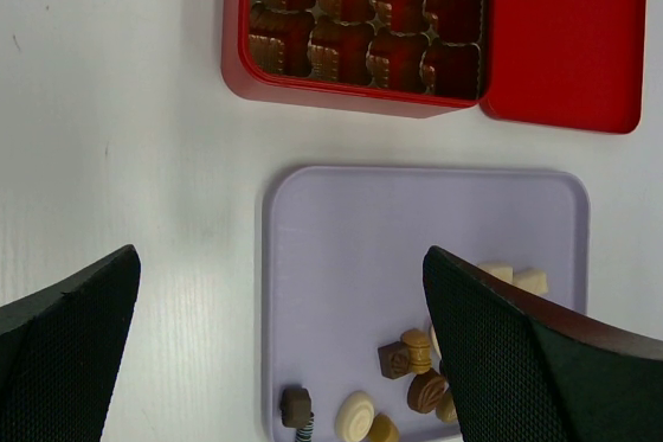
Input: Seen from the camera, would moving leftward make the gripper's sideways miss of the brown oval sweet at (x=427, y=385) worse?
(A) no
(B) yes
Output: B
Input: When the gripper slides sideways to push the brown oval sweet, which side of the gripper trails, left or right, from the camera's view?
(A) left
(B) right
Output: A
